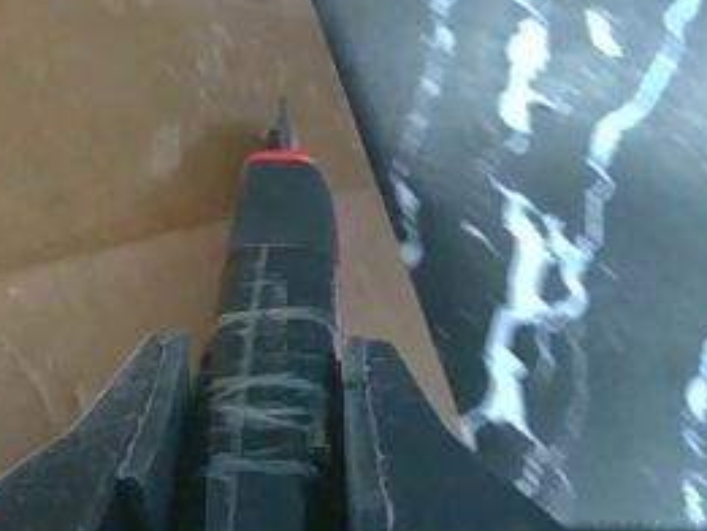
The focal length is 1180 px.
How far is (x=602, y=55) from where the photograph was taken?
312mm

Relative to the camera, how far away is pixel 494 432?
328 mm

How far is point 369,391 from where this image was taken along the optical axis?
0.398 ft

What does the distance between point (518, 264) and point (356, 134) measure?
0.059m

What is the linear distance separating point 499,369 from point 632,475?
0.045 m

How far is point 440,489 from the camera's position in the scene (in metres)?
0.095

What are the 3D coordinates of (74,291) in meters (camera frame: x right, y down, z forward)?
(-0.041, 0.004, 0.170)

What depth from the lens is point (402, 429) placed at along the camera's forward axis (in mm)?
109

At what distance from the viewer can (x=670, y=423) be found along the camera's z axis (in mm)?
318

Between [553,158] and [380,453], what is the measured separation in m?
0.225

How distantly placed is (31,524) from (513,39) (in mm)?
252

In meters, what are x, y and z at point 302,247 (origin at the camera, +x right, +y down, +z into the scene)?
(-0.007, -0.002, 0.157)

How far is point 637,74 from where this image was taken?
311 millimetres

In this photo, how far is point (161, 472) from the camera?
0.106 m

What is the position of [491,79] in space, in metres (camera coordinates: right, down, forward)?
(0.037, -0.050, 0.319)

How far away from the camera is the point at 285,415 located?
12.5cm
